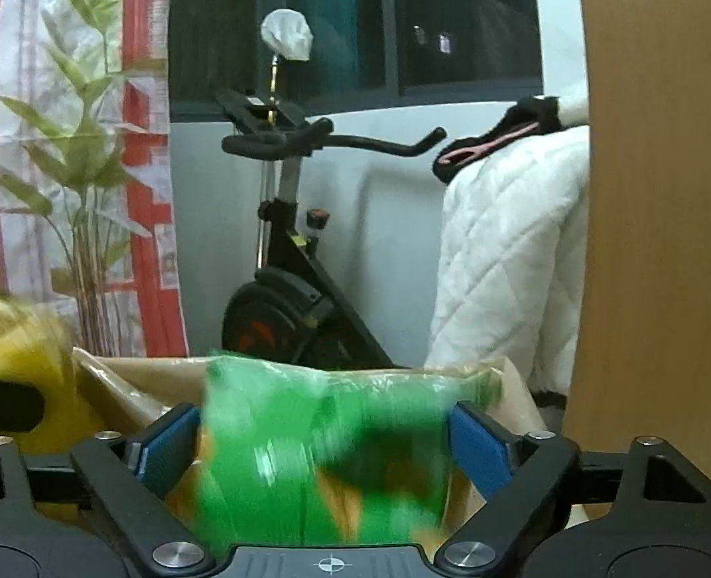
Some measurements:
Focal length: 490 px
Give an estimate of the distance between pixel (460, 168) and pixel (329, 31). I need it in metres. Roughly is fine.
1.00 m.

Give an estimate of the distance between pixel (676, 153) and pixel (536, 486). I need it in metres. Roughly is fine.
0.42 m.

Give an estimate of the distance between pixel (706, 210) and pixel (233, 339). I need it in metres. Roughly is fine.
1.29 m.

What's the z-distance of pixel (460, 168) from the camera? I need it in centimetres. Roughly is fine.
89 cm.

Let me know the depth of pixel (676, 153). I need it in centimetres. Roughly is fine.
36 cm.

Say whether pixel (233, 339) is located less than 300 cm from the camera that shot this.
Yes.

